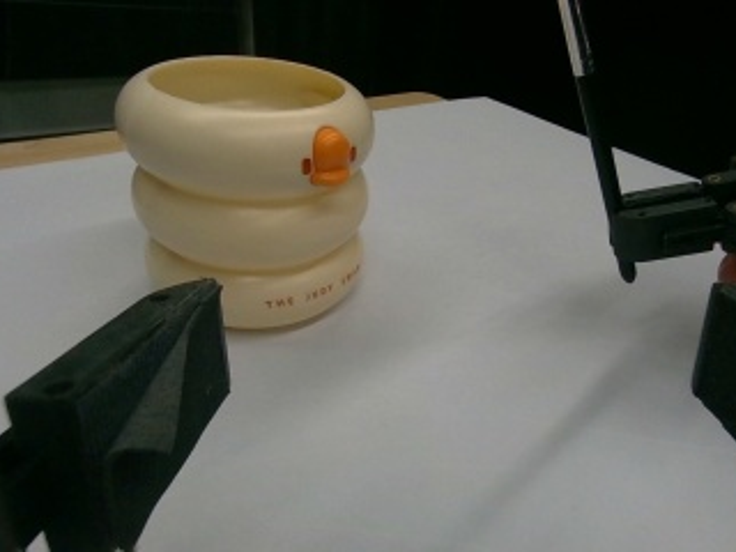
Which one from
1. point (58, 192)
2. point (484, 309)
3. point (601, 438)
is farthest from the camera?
point (58, 192)

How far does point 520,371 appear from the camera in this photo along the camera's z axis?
0.738 ft

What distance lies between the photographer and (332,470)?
0.587 ft

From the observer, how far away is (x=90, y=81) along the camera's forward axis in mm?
1524

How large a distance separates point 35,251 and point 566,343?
278 millimetres

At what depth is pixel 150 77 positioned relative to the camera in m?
0.205

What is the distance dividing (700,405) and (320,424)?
17.1 centimetres

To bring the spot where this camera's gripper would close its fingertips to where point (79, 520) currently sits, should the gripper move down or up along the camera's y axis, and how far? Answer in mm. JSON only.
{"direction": "down", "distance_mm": 22}

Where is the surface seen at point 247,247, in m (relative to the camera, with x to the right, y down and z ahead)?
(-0.047, -0.011, 0.202)

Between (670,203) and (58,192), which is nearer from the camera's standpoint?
(670,203)

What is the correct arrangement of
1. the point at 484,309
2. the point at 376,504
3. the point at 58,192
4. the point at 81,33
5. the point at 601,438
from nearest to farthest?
the point at 376,504
the point at 601,438
the point at 484,309
the point at 58,192
the point at 81,33

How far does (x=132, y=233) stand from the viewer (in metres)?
0.295

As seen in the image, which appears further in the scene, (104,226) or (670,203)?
(104,226)

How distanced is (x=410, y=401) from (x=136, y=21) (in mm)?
1679

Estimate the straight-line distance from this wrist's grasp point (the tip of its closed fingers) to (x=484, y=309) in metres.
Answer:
0.156

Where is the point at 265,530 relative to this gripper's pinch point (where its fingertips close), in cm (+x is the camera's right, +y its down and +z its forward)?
(-5.2, 7.3, 4.8)

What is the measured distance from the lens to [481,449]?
7.46 inches

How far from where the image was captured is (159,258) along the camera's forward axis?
226 mm

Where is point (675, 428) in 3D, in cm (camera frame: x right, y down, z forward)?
(13.2, 6.6, 20.3)

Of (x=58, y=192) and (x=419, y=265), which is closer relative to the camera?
(x=419, y=265)

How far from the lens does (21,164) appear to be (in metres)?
0.389

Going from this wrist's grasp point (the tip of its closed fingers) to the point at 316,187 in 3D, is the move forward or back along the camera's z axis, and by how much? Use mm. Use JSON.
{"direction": "forward", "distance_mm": 84}

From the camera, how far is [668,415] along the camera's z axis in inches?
8.23

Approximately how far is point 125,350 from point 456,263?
0.795 feet

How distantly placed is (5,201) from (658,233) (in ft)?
1.166

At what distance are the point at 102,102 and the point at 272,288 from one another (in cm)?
163.3

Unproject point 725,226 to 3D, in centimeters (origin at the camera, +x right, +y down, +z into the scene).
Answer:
(14.5, -2.0, 18.9)
